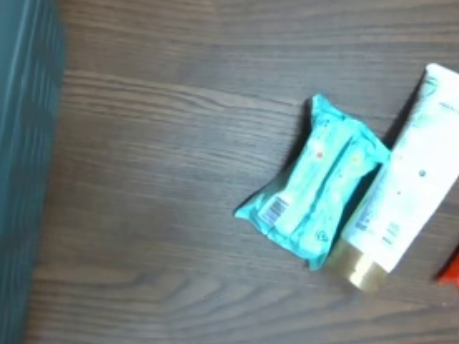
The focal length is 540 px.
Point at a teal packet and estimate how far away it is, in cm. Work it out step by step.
Position in the image: (293, 210)
Edges: (276, 242), (358, 121)
Apparent size = √((358 - 276)² + (242 - 121)²) = 146 px
Physical size ≈ 12.2 cm
Distance from the camera = focal length × physical size / apparent size = 540 × 12.2 / 146 = 45.1 cm
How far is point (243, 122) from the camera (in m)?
0.477
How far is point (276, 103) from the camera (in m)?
0.482
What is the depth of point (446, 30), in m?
0.507
